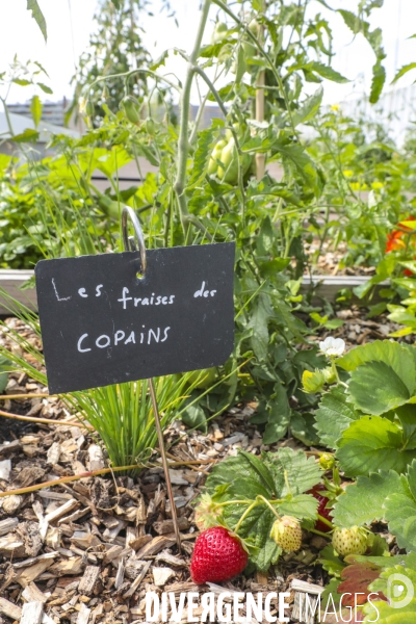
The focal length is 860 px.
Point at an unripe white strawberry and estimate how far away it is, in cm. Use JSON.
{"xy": [287, 534], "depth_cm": 51.8}
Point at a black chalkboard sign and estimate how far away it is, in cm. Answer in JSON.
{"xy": [135, 315], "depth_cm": 50.2}
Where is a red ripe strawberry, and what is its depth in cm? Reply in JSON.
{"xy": [216, 556], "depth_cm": 52.6}
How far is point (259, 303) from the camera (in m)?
0.640
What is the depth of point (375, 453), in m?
0.550
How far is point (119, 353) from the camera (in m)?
0.507
